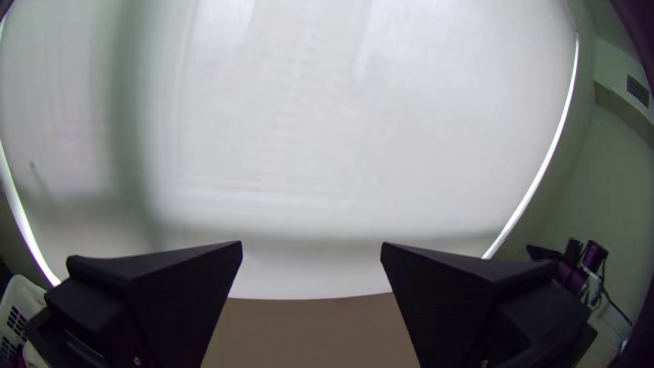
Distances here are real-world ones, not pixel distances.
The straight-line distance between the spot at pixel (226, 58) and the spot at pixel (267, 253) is 16.4 in.
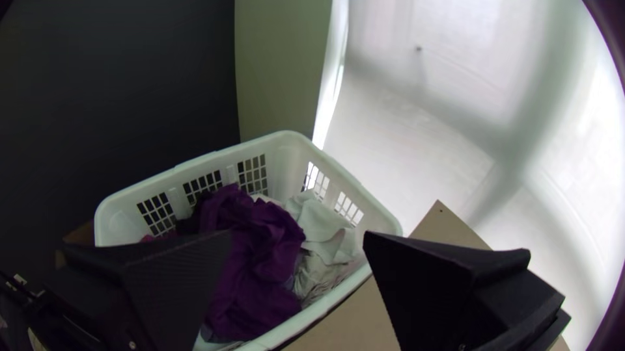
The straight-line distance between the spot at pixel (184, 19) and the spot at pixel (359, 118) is 29.8 in.
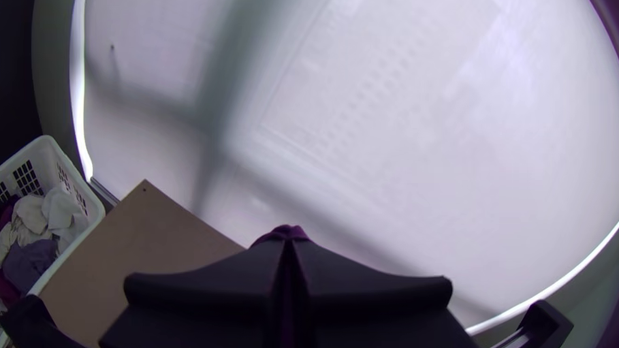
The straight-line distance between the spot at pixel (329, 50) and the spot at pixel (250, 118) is 7.2 in.
